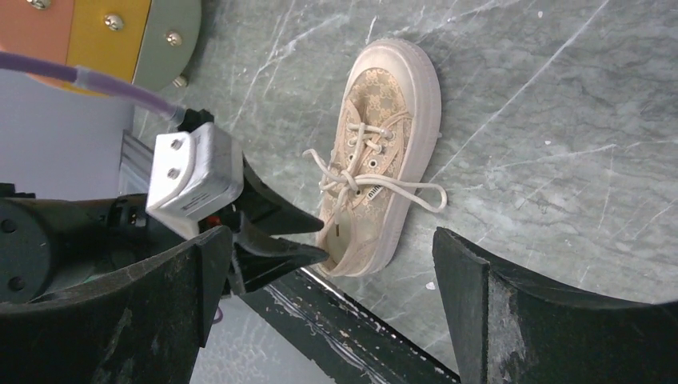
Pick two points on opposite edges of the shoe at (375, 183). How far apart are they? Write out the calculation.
Physical size: about 22.8 cm
Edges: (368, 46), (380, 269)
Apparent size = sqrt((380 - 368)^2 + (269 - 46)^2) = 223 px
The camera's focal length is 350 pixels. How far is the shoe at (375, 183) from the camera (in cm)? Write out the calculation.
Depth = focal length * physical size / apparent size = 350 * 22.8 / 223 = 35.8 cm
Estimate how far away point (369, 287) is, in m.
0.416
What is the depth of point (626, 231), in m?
0.271
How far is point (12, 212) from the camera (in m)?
0.163
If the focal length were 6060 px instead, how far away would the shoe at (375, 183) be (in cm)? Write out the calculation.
Depth = focal length * physical size / apparent size = 6060 * 22.8 / 223 = 619.6 cm
